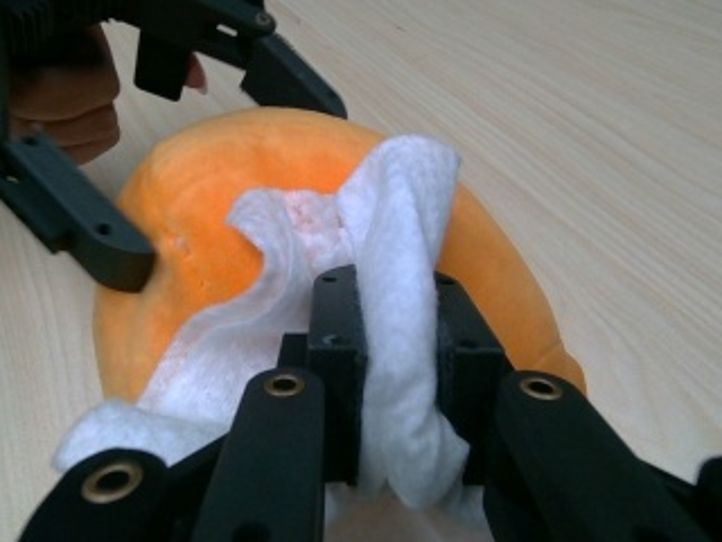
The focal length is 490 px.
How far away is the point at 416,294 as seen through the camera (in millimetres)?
85

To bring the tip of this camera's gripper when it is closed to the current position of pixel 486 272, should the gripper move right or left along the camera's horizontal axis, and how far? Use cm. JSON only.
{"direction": "right", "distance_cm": 3.0}

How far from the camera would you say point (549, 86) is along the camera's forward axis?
32.0 cm

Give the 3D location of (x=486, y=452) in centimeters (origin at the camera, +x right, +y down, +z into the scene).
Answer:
(1.9, 2.8, 7.6)

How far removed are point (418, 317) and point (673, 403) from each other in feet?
0.516

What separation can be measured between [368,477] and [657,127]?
0.983ft

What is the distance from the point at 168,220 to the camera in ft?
0.366

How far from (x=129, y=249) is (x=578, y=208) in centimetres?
21.7

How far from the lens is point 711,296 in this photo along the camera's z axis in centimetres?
21.9

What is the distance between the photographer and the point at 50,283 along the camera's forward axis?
0.224 m

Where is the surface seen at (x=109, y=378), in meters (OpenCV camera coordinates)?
(-0.059, 0.025, 0.112)

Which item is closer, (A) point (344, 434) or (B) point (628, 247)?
(A) point (344, 434)

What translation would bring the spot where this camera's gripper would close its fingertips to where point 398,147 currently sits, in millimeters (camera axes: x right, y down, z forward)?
(6, -35, 2)

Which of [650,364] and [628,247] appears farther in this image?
[628,247]

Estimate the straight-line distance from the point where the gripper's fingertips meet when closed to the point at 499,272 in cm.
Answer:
4.1

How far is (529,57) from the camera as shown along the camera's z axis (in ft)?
1.124

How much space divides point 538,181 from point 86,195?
22.2 centimetres

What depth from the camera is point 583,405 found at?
0.068 metres

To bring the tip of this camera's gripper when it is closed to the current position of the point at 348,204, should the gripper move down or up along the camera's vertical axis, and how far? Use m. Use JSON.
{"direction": "up", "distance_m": 0.022}

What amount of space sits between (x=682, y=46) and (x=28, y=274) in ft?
1.415

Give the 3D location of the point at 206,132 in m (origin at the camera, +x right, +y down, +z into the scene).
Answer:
(-0.042, -0.038, 0.132)

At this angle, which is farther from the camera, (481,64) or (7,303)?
(481,64)

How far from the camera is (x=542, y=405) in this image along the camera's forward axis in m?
0.067

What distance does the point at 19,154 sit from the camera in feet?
0.356

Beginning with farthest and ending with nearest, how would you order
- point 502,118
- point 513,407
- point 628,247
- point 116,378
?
point 502,118 > point 628,247 > point 116,378 > point 513,407

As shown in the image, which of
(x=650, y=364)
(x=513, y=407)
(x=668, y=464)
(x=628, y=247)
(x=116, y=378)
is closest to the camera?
(x=513, y=407)

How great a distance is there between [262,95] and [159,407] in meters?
0.124
